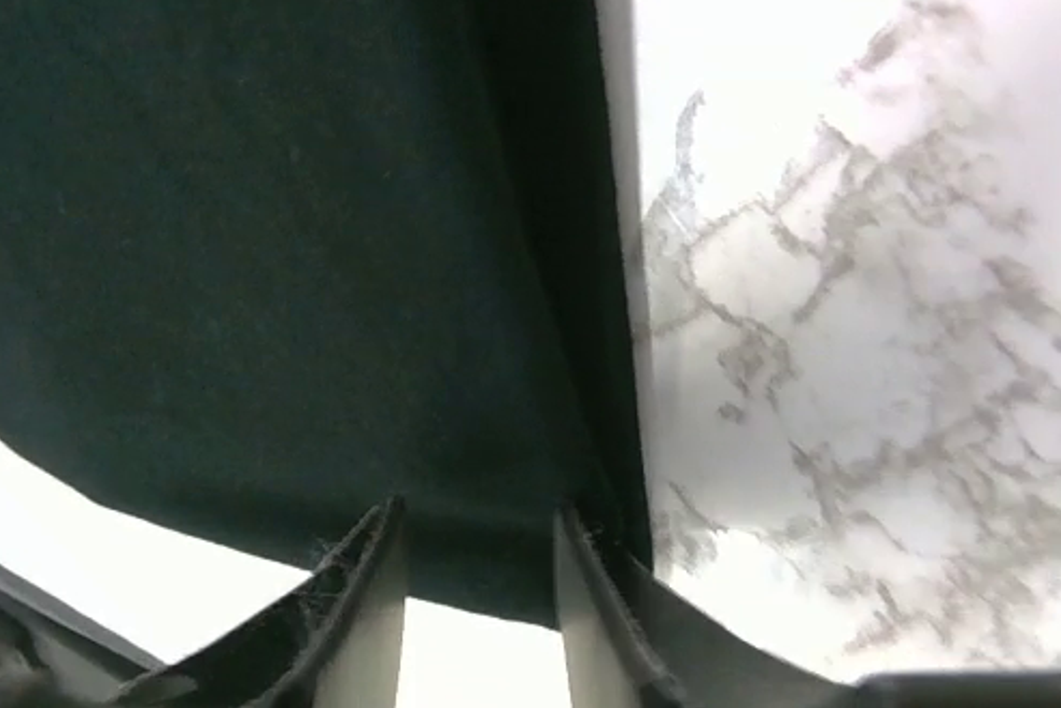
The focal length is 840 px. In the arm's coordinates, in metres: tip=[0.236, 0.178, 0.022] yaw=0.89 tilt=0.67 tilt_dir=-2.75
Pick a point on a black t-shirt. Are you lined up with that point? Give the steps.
Black t-shirt: pixel (216, 194)
Going straight down, the gripper lands at: (502, 507)
Offset right in the image ≈ -0.057 m
Offset up in the image ≈ 0.049 m
Image right, in the arm's axes = (cos(yaw), sin(yaw)) = (cos(0.89), sin(0.89)) = (0.629, 0.777)
Image up, in the arm's axes = (-sin(yaw), cos(yaw)) = (-0.777, 0.629)
Move = offset right × image right + offset up × image up = -0.057 × (0.629, 0.777) + 0.049 × (-0.777, 0.629) = (-0.074, -0.013) m
Goal = tip + move = (0.236, 0.178) + (-0.074, -0.013) = (0.162, 0.165) m
Length of the move = √((-0.074)² + (-0.013)²) = 0.075 m
Lined up (within 0.02 m)? 0.075 ≥ 0.02, so no
